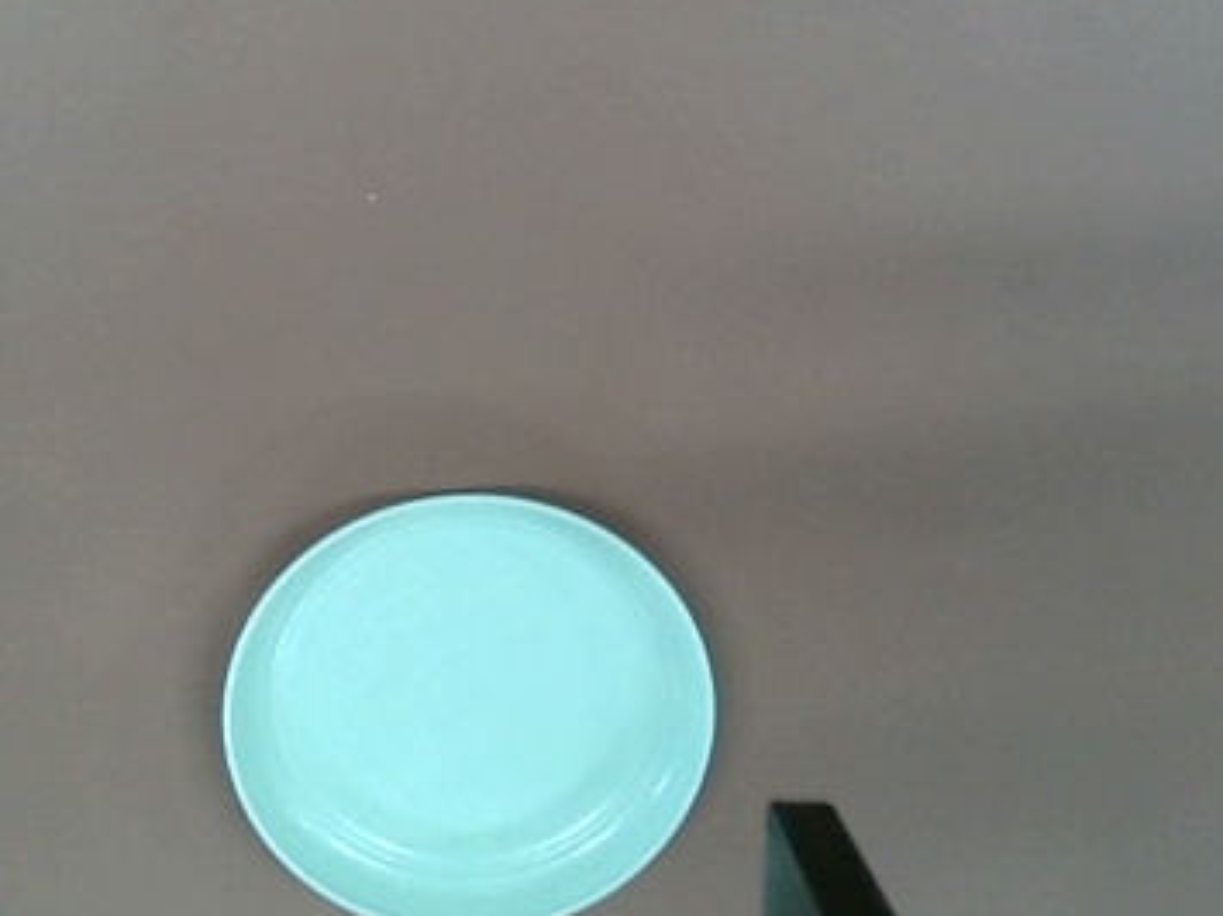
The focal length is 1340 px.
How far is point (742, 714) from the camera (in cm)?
56.7
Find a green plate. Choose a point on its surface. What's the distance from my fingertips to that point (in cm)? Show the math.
Where the fingertips would meet: at (389, 831), depth ~ 16.4 cm
Green plate: at (473, 711), depth ~ 55.8 cm
Forward = object depth - fingertip depth = 55.8 - 16.4 = 39.4 cm
Right of the fingertips ~ 0.9 cm
Down from the fingertips ~ 9.3 cm
Distance = sqrt(forward**2 + right**2 + down**2) = sqrt(39.4**2 + 0.9**2 + 9.3**2) = 40.5 cm
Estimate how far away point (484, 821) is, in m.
0.569
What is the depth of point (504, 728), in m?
0.560
